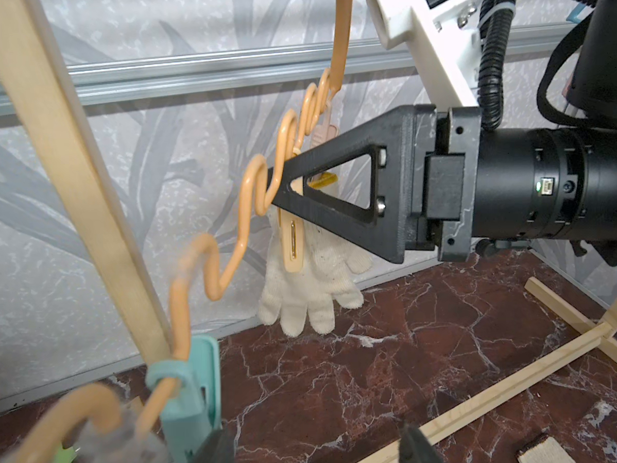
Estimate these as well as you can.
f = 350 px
* **sideways alignment to the white glove located at (324, 260):** 0.006 m to the right
* **the white glove located at (324, 260) observed depth:** 0.212 m
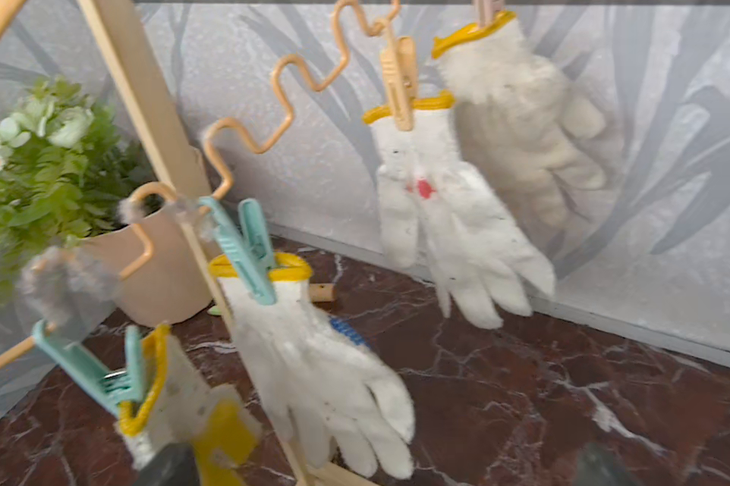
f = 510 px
* **sideways alignment to the teal clip located at (245, 243):** 0.068 m to the left
* **the teal clip located at (245, 243) observed depth:** 0.256 m
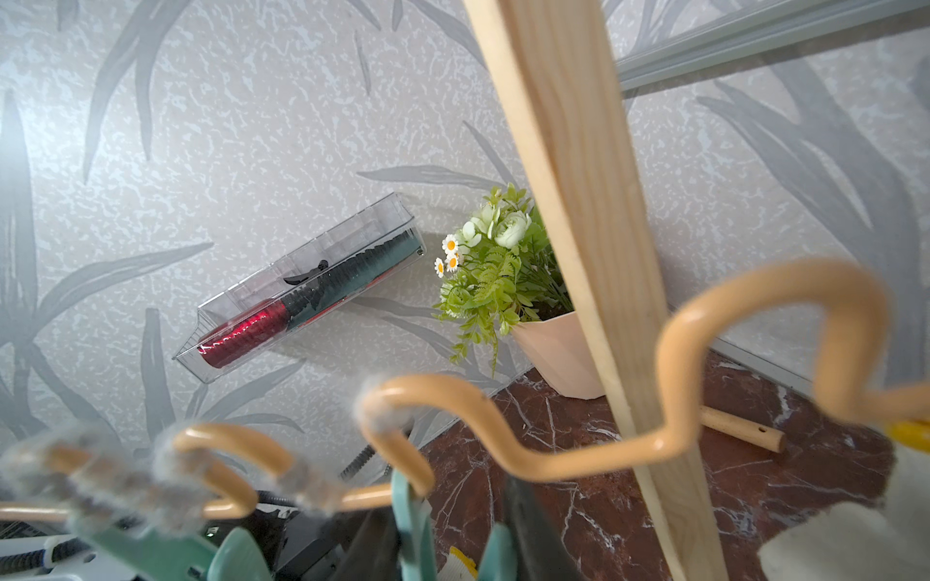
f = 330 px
* **sideways alignment to the teal clip located at (411, 515):** 0.011 m to the left
* **the teal clip located at (411, 515) observed depth:** 0.078 m
